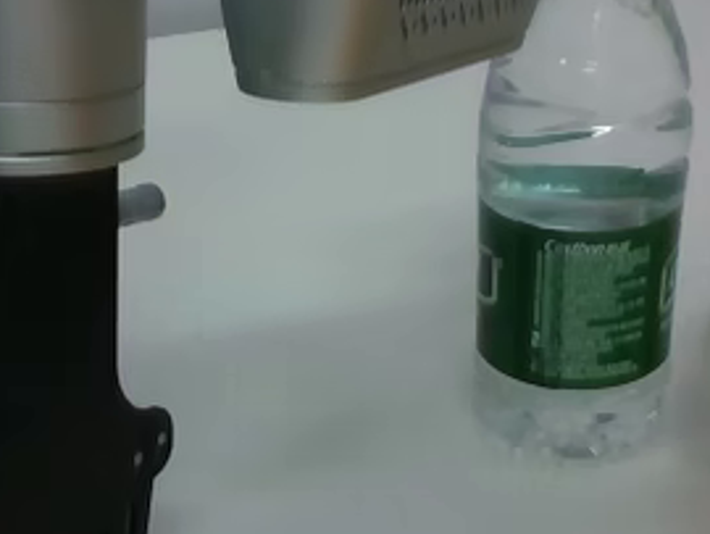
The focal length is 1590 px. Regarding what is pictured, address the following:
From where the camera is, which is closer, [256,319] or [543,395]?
[543,395]

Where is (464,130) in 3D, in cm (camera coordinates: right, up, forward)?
(5.0, 6.3, 73.9)

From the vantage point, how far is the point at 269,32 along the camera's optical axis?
33.1 cm

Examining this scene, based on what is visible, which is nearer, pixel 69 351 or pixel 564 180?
pixel 69 351

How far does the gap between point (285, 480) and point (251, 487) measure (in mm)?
12

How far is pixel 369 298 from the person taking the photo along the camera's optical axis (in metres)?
0.602

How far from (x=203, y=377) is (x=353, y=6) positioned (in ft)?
0.819

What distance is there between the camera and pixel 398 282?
612 millimetres

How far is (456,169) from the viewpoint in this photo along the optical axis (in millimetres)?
702

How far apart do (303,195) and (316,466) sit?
0.199 m

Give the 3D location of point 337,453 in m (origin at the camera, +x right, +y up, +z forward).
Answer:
(-0.005, -0.060, 0.513)

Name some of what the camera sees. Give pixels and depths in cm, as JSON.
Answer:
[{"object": "bottle", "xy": [579, 193], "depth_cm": 46.0}]

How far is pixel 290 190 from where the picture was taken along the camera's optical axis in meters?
0.687

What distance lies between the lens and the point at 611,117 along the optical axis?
0.454m

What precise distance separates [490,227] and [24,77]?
193mm

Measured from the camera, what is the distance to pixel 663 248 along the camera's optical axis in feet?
1.563

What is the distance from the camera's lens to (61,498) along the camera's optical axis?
14.05 inches
